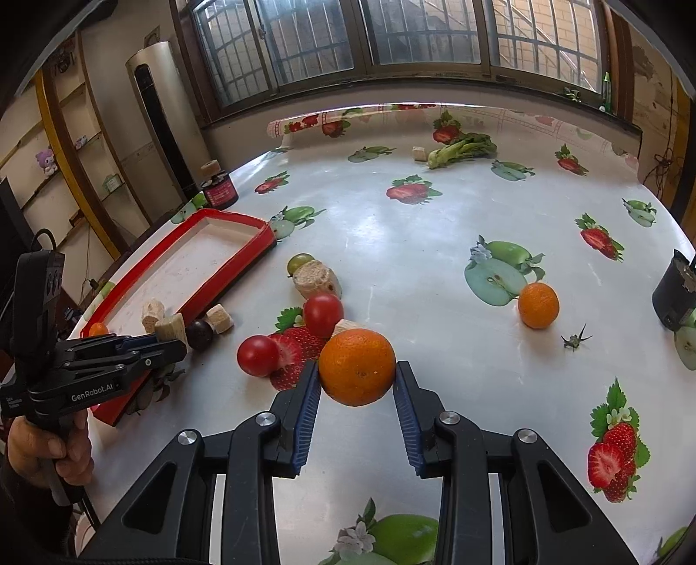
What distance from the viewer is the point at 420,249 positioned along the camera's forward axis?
25.5 cm

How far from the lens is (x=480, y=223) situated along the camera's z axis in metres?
0.27

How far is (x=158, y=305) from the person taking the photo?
24.9cm

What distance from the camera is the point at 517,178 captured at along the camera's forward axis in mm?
329

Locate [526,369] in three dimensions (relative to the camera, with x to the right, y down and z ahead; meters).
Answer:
(0.122, 0.050, 0.158)

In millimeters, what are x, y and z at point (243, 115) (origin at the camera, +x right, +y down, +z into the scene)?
(-766, -1262, 1398)

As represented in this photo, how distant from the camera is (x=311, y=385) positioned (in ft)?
0.33

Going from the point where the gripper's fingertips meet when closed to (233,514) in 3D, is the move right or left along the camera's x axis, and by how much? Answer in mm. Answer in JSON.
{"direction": "left", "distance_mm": 27}

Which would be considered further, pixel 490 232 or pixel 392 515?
pixel 490 232

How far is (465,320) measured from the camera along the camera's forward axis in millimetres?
195

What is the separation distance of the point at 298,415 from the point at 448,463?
1.92 inches

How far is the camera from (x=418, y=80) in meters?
0.89

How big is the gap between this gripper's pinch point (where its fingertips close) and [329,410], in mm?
58

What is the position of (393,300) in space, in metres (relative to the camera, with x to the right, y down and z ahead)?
(0.031, 0.001, 0.220)

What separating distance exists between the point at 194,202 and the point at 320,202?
11.62 inches

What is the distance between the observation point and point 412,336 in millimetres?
195

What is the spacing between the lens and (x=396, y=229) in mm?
283

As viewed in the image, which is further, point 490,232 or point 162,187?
point 162,187

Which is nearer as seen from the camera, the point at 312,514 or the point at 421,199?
the point at 312,514

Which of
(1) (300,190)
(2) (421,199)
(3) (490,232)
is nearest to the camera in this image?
(3) (490,232)

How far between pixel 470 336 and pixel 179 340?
23.1 centimetres

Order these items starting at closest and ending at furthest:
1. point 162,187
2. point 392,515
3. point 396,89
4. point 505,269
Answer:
point 392,515
point 505,269
point 396,89
point 162,187

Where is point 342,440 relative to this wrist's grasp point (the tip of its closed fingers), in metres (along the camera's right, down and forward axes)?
(-0.009, 0.053, 0.024)

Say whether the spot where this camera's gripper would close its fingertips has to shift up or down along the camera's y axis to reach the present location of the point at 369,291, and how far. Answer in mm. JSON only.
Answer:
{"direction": "up", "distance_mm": 43}

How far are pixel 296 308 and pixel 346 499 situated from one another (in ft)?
0.53

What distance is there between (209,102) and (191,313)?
86.14 inches

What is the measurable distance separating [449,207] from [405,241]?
86 millimetres
